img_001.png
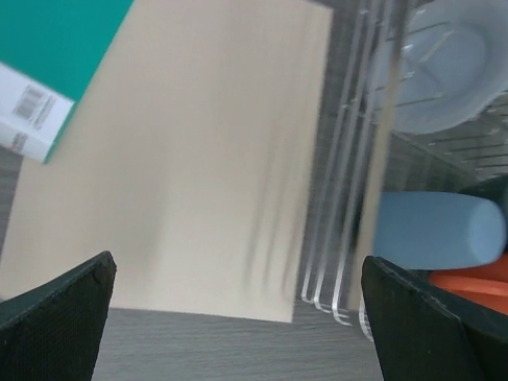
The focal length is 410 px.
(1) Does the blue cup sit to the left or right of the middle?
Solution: right
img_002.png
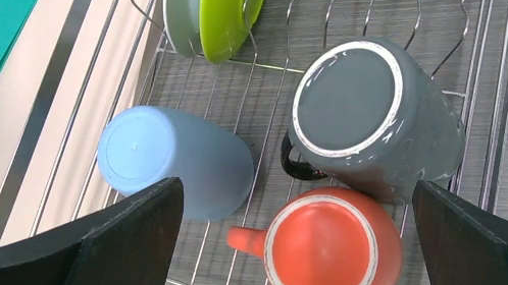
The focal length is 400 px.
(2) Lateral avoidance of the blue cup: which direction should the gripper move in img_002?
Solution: right
